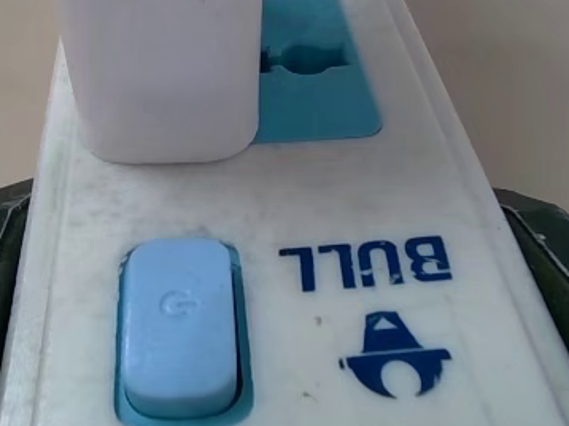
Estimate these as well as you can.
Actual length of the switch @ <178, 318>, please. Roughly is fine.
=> 0.02 m
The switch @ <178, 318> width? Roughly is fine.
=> 0.01 m
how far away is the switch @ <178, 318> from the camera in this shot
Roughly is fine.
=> 0.06 m
